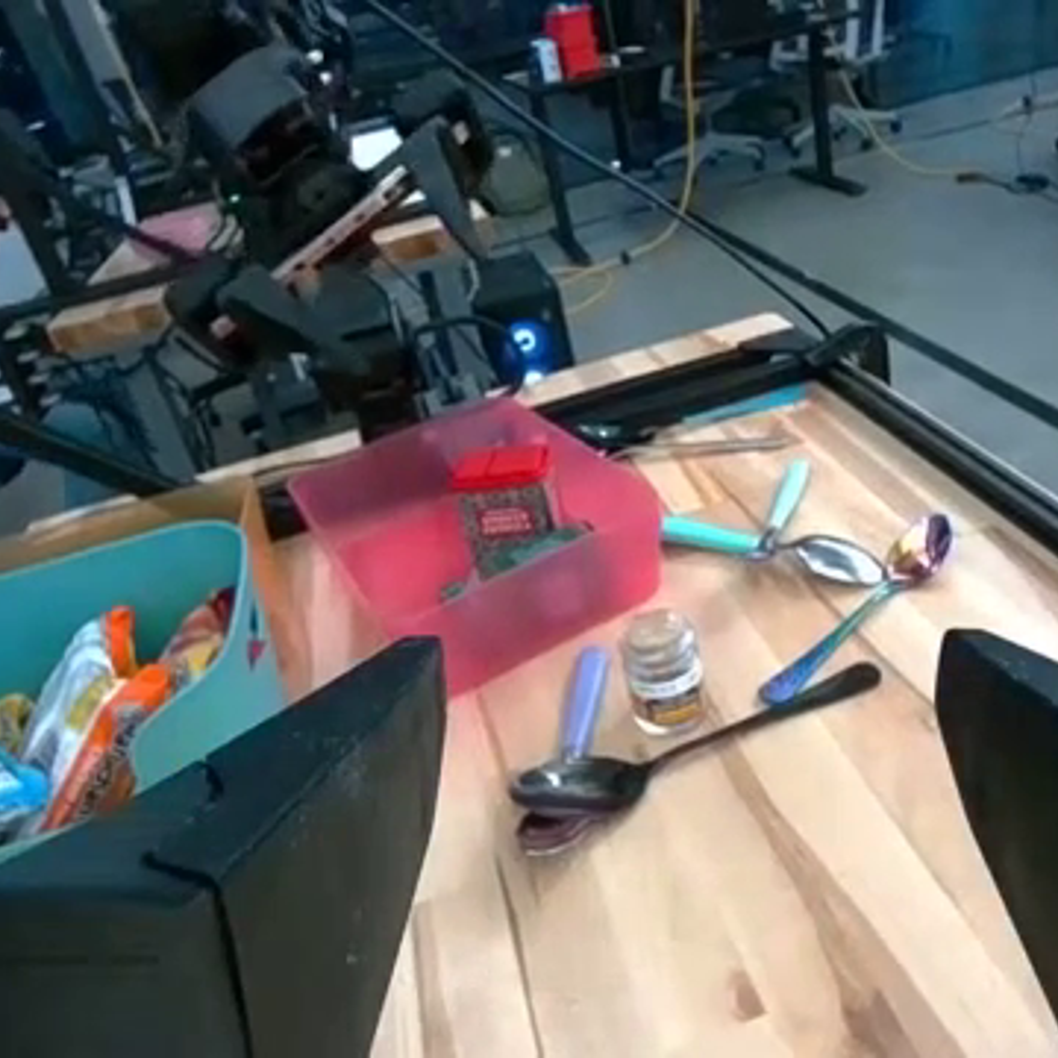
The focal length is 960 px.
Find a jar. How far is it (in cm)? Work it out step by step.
Position in the image: (665, 671)
Edges: (653, 614), (676, 732)
Size in the image = sqrt((676 - 653)^2 + (732 - 614)^2) = 120 px
Physical size ≈ 6.3 cm
Distance from the camera = focal length * physical size / size in the image = 960 * 6.3 / 120 = 50.4 cm
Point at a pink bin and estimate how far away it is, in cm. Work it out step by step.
Position in the image: (377, 501)
Edges: (357, 597), (613, 464)
Size in the image = sqrt((613 - 357)^2 + (597 - 464)^2) = 288 px
Physical size ≈ 20.5 cm
Distance from the camera = focal length * physical size / size in the image = 960 * 20.5 / 288 = 68.3 cm
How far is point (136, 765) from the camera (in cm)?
40.3
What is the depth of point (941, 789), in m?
0.438
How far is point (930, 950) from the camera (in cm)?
37.2
